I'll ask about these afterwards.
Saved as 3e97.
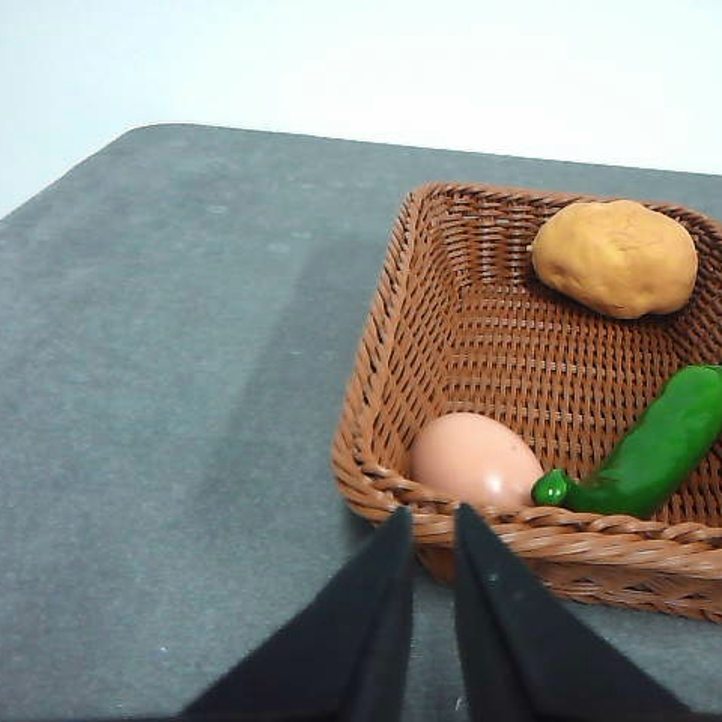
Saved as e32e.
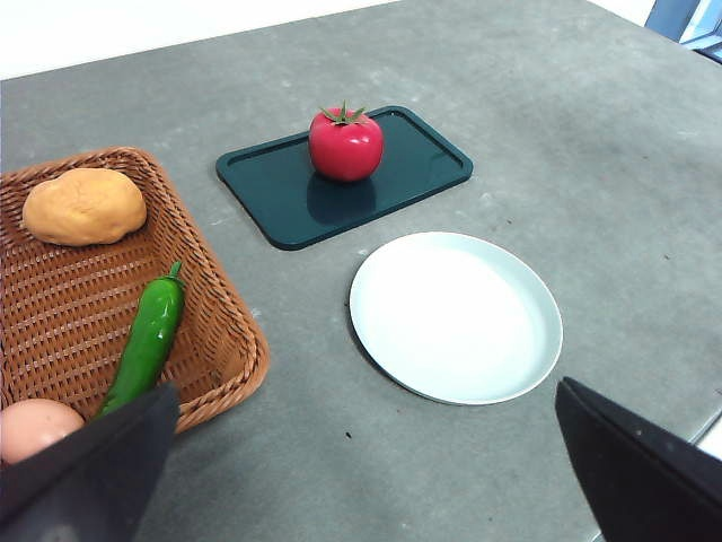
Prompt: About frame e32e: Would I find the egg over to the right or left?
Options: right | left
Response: left

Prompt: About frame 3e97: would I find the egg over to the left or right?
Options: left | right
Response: right

